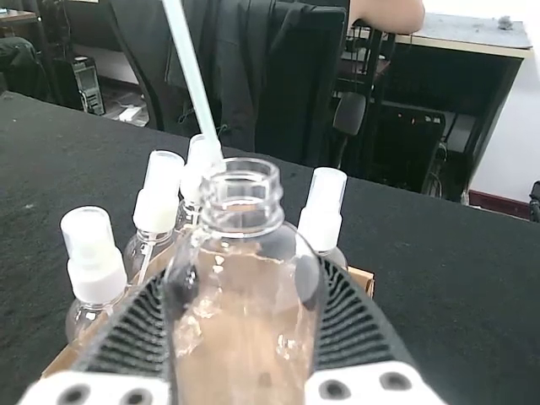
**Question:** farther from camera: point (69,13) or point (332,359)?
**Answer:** Point (69,13)

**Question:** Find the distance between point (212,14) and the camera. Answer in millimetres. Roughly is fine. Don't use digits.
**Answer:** Five hundred ninety-three millimetres

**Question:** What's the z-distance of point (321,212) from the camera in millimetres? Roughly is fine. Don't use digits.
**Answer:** One hundred ninety-three millimetres

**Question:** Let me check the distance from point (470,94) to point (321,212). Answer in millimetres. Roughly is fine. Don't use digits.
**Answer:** One thousand seven hundred fifty-two millimetres

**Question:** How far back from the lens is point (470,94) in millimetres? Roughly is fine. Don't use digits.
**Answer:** One thousand six hundred fifty-seven millimetres

